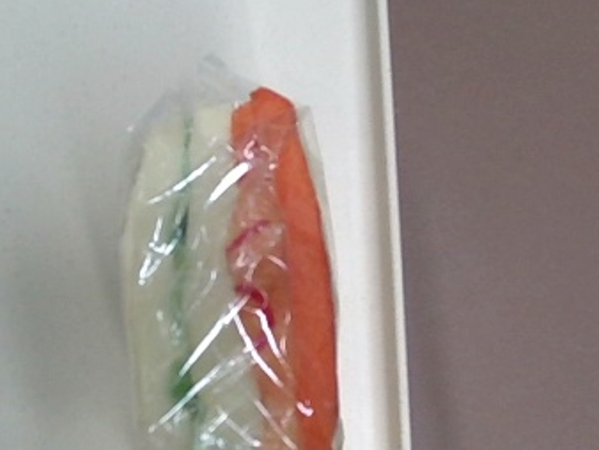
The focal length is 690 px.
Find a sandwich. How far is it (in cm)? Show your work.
Pixel: (231, 365)
Endpoints: (134, 382), (337, 366)
Apparent span = sqrt((337 - 134)^2 + (382 - 366)^2) = 204 px
Actual span: about 3.5 cm
Distance from the camera = focal length * actual span / apparent span = 690 * 3.5 / 204 = 11.8 cm
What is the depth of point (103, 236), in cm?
22.6
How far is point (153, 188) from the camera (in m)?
0.123
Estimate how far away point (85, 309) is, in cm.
22.5
